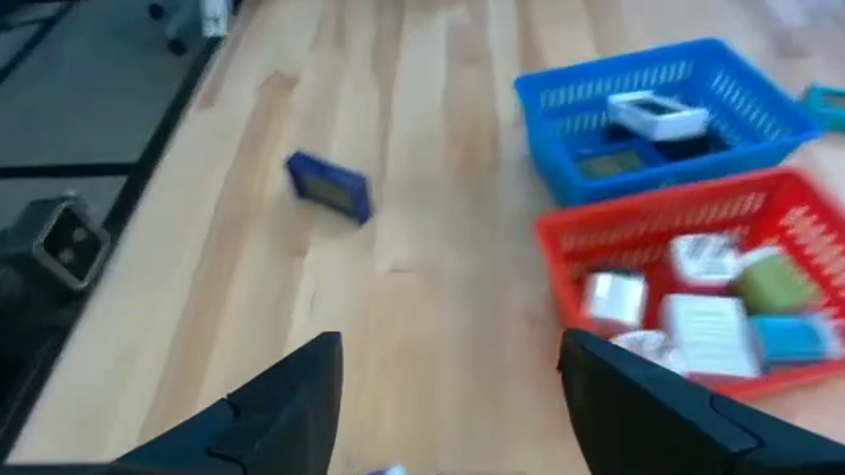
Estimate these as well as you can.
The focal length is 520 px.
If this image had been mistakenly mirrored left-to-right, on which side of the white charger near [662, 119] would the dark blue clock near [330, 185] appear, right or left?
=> right
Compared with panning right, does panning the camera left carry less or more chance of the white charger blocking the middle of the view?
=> less
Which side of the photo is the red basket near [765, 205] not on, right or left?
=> left
